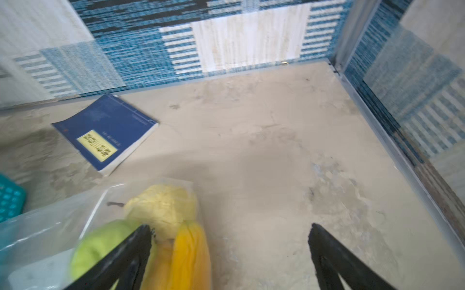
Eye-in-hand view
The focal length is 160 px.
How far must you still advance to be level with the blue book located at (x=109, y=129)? About 10.0 in along the axis.
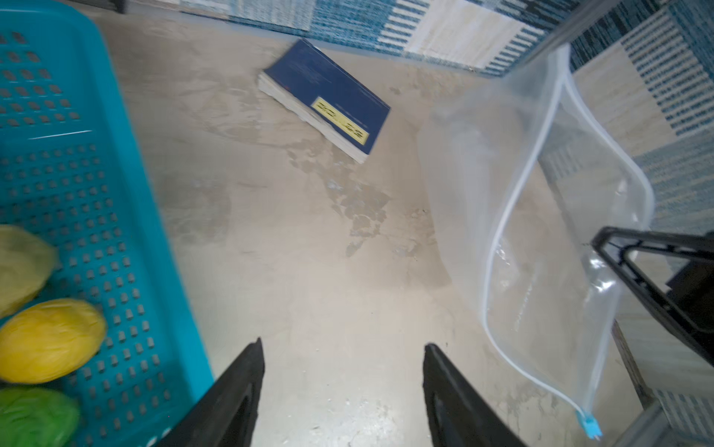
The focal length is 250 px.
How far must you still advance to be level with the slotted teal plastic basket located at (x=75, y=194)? About 6.5 in along the axis.
